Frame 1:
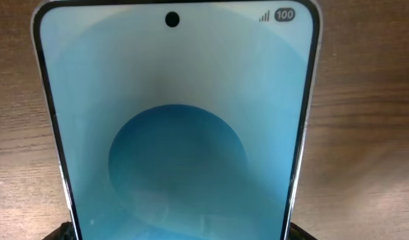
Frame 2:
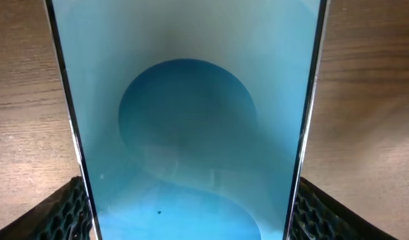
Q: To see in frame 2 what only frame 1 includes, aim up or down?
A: up
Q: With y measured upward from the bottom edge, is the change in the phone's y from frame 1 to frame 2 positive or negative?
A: positive
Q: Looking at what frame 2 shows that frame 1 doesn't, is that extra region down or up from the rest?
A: down
